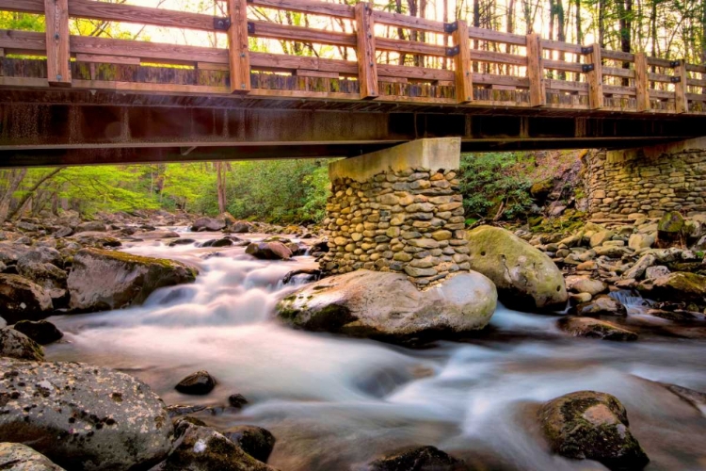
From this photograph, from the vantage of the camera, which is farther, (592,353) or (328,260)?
(328,260)

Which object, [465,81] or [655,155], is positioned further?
[655,155]

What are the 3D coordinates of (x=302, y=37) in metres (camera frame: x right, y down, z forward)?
(-0.65, -2.56, 6.18)

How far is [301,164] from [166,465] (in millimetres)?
23441

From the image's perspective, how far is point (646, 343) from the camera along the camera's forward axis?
730 centimetres

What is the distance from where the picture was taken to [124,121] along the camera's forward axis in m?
6.12

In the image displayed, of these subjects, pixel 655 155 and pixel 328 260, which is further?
pixel 655 155

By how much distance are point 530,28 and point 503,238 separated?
17.6 metres

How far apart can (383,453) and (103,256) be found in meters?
6.72

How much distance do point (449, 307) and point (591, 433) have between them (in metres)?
3.63

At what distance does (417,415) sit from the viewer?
5.05 meters

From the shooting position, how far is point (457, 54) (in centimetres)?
718

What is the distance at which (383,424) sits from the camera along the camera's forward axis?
4.74m

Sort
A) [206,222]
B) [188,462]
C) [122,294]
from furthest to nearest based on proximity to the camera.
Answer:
1. [206,222]
2. [122,294]
3. [188,462]

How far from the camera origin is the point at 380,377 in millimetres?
6113

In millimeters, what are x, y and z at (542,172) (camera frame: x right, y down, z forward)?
(8300, -2739, 20891)

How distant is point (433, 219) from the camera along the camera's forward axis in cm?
769

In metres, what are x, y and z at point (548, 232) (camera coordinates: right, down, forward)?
(6.78, -0.11, 16.56)

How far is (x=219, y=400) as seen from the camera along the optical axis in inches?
199

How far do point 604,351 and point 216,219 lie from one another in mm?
20952

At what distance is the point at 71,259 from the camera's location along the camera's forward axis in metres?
10.2

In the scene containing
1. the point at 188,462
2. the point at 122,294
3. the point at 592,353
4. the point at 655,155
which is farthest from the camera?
the point at 655,155

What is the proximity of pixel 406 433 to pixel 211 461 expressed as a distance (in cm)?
213
